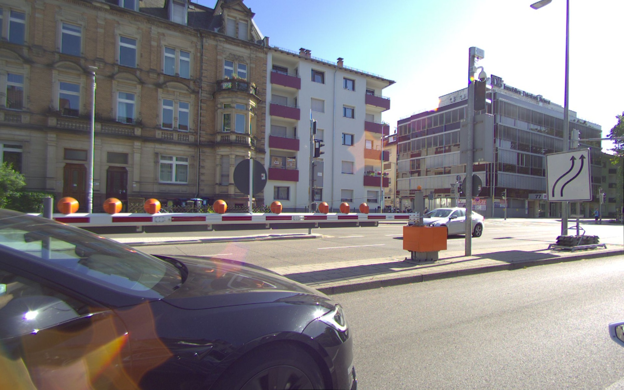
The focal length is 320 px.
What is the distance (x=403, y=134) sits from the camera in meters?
59.2

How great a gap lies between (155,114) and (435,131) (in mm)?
42390

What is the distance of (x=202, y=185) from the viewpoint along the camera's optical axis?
2543 cm

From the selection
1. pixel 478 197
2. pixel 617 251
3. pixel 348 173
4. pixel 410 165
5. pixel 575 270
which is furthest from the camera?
pixel 410 165

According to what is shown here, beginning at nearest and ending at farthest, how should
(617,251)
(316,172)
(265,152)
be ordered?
(617,251), (316,172), (265,152)

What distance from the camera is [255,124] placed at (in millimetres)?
27611

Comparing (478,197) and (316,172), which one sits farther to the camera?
(478,197)

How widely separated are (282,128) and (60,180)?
17.4m

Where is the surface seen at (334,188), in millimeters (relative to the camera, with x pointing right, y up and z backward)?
(1955, 852, -31752)

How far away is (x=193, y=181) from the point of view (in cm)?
2526

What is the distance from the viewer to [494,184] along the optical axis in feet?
146

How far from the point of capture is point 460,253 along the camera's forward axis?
8.09 meters

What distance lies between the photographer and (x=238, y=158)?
25.3m

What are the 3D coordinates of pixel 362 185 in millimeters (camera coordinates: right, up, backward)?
(5021, 1191, -33510)

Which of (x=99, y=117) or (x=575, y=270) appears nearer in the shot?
(x=575, y=270)

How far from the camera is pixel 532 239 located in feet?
44.4

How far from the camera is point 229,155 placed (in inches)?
974

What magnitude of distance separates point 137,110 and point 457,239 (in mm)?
22724

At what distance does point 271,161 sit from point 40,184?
16021 millimetres

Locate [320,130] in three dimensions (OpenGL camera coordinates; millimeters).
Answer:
(559, 6254, -31198)

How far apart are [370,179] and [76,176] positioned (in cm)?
2515

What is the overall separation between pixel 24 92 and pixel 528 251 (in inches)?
1098

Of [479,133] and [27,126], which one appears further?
[27,126]
